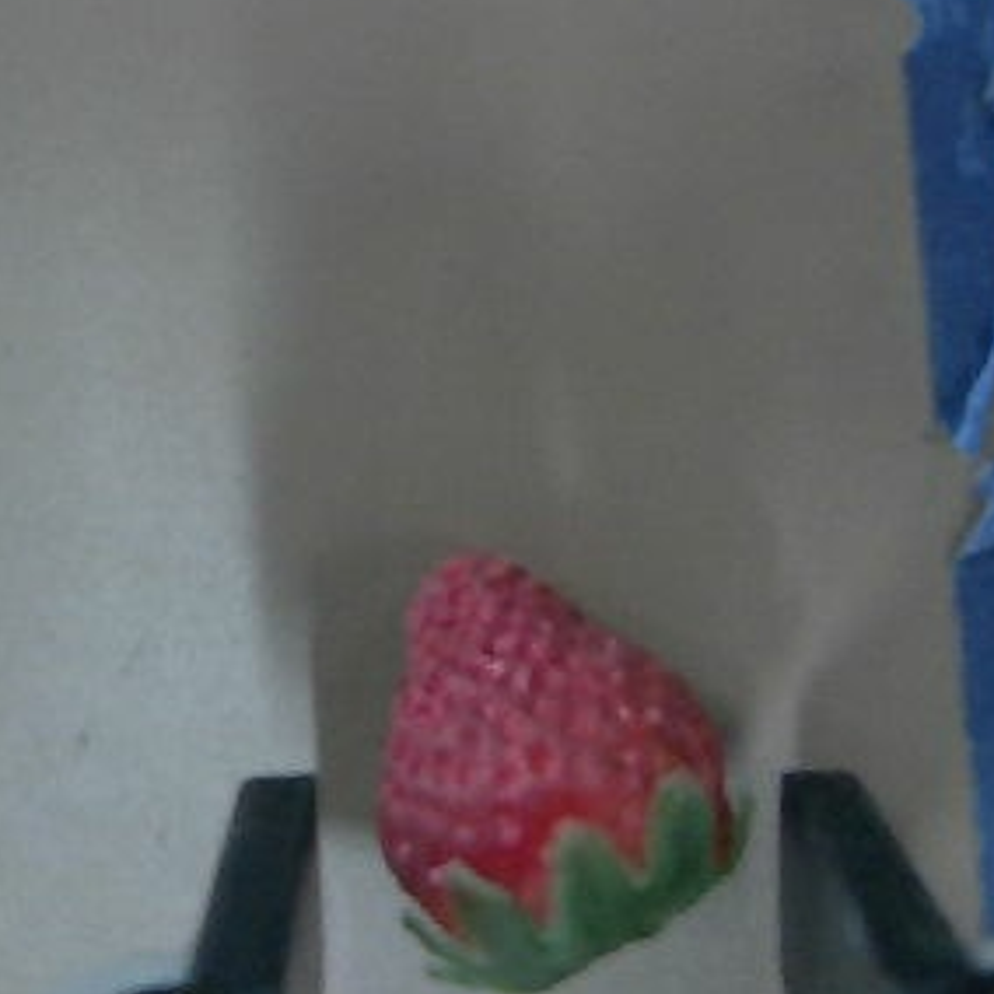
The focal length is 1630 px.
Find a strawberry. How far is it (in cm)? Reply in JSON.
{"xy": [554, 806], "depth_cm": 13.3}
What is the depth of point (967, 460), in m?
0.149
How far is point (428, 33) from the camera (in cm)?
14.8
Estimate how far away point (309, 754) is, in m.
0.160
